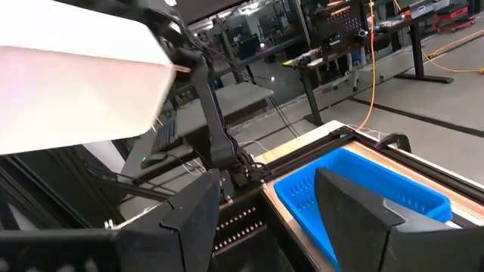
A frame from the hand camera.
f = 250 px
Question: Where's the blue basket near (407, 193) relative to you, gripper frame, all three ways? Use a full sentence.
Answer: Relative to the jaws and in their own frame, the blue basket is 15.7 centimeters right, 8.9 centimeters down and 12.1 centimeters forward.

